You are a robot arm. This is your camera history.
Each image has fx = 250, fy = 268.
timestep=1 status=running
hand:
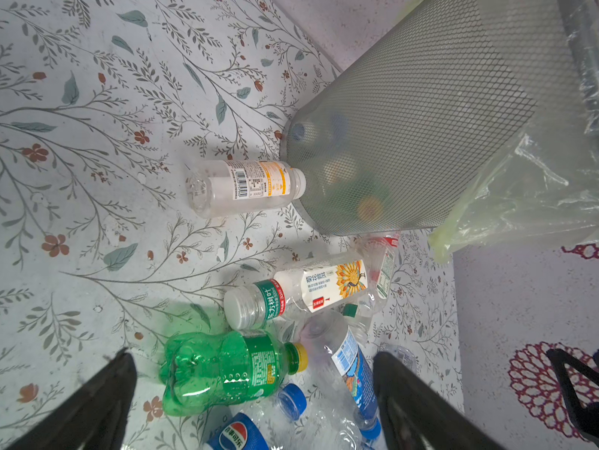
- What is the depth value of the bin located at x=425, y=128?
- 9.9 inches.
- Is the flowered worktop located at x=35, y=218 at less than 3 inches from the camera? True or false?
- False.
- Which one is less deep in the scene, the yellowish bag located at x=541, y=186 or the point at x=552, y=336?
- The yellowish bag located at x=541, y=186.
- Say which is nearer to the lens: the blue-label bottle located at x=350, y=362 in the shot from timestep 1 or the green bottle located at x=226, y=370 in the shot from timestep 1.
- The green bottle.
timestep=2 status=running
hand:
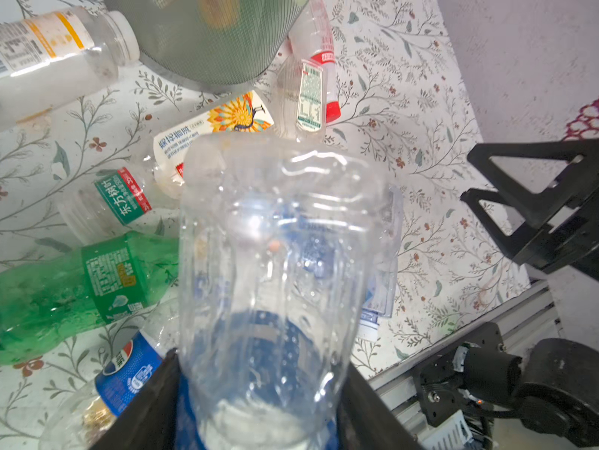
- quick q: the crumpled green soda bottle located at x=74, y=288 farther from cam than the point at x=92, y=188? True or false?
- False.
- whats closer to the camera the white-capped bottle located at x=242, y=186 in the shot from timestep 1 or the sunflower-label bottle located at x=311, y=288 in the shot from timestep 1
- The white-capped bottle.
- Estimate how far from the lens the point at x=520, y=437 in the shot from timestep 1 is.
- 25.9 inches.
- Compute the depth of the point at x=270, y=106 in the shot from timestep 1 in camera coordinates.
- 15.2 inches.
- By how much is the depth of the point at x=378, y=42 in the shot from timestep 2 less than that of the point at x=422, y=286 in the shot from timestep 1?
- 6.6 inches.
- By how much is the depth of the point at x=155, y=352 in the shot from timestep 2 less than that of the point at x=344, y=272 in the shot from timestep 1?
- 6.7 inches.
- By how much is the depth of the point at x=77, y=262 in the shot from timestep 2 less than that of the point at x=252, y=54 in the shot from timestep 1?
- 8.8 inches.
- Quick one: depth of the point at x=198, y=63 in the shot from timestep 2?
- 9.6 inches.
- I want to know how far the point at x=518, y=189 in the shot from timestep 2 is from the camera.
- 9.1 inches.
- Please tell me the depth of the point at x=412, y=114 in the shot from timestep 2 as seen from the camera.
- 19.1 inches.
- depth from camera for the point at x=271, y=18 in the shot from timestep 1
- 16.7 inches.
